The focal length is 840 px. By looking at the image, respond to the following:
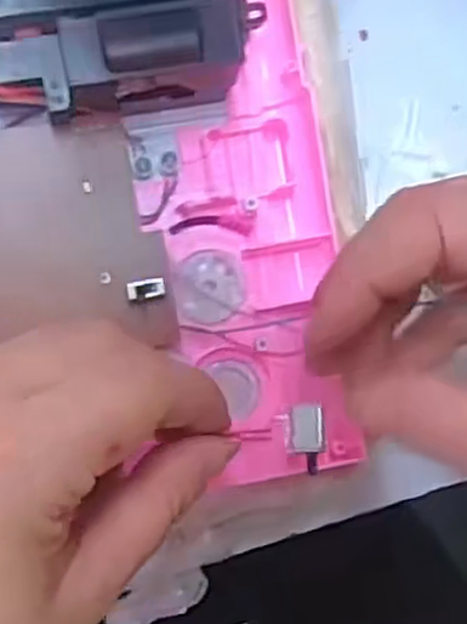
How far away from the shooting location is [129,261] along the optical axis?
0.267 meters

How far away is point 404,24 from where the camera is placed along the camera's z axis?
0.319 m

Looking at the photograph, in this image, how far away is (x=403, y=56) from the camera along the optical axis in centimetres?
31.9

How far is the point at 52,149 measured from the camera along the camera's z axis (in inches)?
10.35

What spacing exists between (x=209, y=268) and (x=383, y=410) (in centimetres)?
8.9

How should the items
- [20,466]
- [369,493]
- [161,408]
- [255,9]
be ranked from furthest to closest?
[369,493], [255,9], [161,408], [20,466]

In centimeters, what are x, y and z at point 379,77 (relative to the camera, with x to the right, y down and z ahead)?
(5.2, -8.4, 31.7)

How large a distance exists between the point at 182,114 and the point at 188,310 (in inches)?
2.46

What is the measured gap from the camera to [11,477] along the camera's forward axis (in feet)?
0.555

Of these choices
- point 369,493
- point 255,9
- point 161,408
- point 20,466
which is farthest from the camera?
point 369,493

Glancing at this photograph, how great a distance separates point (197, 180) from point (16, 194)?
0.190 feet

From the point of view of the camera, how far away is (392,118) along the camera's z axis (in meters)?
0.317

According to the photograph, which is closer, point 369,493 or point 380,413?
point 380,413

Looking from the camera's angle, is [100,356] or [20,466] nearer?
[20,466]

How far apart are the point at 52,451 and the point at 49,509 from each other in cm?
1.3

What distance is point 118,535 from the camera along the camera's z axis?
202 millimetres

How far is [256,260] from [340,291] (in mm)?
72

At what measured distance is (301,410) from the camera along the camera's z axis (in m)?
0.221

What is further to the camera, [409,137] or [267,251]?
[409,137]

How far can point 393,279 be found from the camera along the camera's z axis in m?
0.205

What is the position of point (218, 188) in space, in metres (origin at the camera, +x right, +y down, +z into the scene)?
(-0.005, -0.040, 0.277)

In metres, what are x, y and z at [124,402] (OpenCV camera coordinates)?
(-0.025, 0.020, 0.186)

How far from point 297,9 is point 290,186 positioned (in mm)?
53
